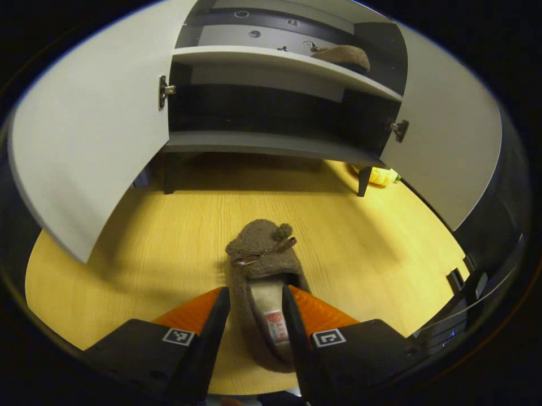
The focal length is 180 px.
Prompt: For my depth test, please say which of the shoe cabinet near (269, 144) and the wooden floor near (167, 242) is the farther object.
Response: The shoe cabinet.

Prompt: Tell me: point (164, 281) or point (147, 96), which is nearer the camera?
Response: Point (147, 96).

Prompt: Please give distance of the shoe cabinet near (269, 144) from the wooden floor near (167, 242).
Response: About 10 inches.

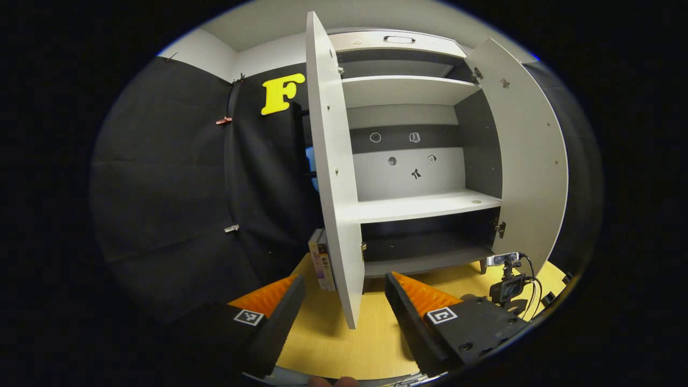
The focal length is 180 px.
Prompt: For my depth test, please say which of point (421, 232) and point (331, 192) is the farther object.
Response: Point (421, 232).

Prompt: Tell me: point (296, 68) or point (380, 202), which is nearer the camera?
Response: Point (380, 202).

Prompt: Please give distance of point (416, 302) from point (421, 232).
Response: About 26 inches.

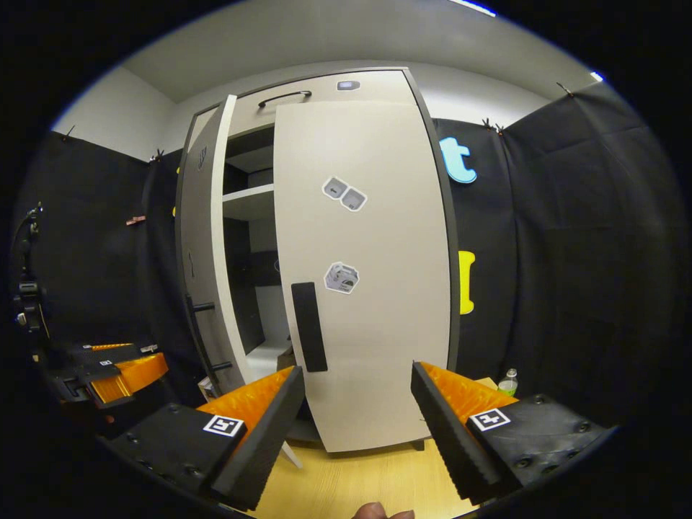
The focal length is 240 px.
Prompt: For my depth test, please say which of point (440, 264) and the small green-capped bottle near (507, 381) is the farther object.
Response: The small green-capped bottle near (507, 381).

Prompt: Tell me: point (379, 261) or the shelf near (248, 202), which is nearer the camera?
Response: Point (379, 261).

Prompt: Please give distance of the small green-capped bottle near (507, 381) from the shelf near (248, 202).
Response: About 35 inches.

